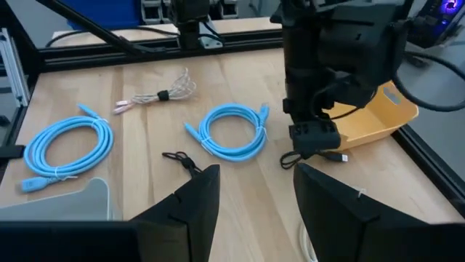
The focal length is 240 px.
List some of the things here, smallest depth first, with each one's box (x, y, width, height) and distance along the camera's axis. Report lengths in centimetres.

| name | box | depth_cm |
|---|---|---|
| coiled blue cable | [22, 104, 91, 89] | 39.4 |
| short black cable | [162, 151, 40, 27] | 40.7 |
| coiled blue cable | [185, 103, 85, 59] | 43.0 |
| yellow plastic bin | [328, 82, 90, 68] | 47.1 |
| white cable bundle | [113, 68, 83, 46] | 53.6 |

